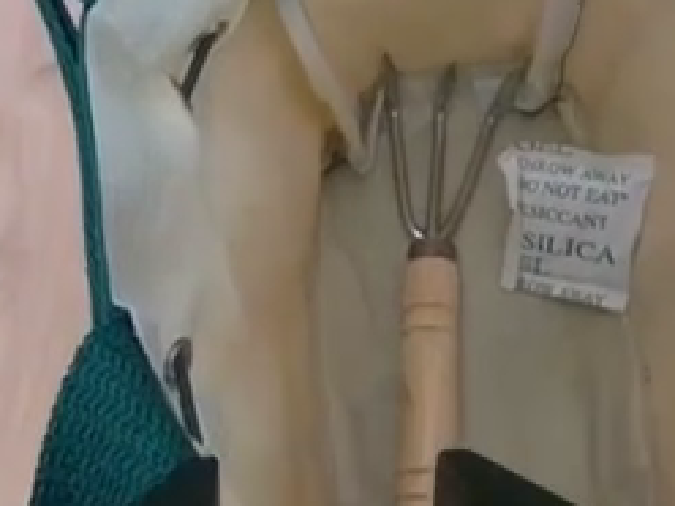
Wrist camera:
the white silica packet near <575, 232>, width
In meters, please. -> ~0.035 m
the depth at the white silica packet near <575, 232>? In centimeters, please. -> ~25.6 cm
